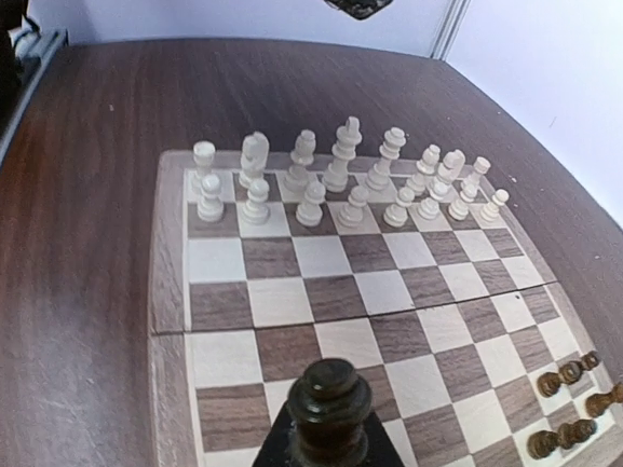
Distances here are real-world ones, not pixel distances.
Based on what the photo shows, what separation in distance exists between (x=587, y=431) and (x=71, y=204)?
1.120 ft

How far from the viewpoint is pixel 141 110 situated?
0.318 meters

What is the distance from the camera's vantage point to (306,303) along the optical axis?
190 millimetres

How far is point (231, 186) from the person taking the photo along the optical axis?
0.238 meters

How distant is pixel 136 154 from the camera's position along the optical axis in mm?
274

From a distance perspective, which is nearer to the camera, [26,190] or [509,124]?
[26,190]

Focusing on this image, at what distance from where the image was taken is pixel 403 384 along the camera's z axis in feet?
0.555

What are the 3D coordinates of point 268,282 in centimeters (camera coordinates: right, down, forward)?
(-2.3, 2.6, 19.4)

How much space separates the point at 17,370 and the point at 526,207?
18.05 inches

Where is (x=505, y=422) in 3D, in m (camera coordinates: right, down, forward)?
(0.105, 0.104, 0.162)

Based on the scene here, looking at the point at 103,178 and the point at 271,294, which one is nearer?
the point at 271,294

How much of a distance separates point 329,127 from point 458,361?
262mm

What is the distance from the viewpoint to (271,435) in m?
0.075

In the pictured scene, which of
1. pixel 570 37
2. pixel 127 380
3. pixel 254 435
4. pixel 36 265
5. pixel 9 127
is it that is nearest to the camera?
pixel 254 435

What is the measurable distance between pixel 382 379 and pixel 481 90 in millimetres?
613

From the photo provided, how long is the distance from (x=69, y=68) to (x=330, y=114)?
13.01 inches

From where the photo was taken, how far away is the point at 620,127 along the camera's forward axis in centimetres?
39.2

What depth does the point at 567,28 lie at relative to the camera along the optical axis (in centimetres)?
43.1

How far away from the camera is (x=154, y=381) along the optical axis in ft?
0.471

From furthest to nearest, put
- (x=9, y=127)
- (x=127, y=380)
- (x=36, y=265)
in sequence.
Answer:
(x=9, y=127)
(x=36, y=265)
(x=127, y=380)

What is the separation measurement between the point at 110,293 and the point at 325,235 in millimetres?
135

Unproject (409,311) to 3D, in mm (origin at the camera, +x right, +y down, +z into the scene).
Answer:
(56, 45, 201)

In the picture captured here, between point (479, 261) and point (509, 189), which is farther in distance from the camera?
point (509, 189)
